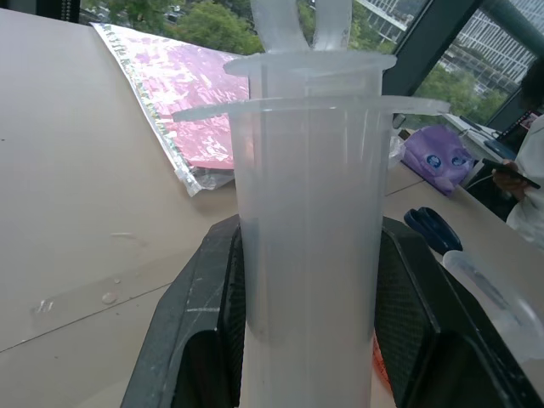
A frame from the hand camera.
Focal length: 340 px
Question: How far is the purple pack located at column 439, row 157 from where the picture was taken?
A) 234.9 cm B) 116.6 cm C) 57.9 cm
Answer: C

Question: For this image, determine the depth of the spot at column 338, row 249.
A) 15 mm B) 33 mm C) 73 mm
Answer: C

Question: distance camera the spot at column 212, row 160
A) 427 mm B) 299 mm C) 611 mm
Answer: B

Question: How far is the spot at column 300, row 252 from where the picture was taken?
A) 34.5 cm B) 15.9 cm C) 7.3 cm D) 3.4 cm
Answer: C

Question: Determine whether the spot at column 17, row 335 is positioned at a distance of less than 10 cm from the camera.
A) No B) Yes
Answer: A

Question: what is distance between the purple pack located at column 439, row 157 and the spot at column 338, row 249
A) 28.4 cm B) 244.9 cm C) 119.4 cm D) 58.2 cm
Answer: D

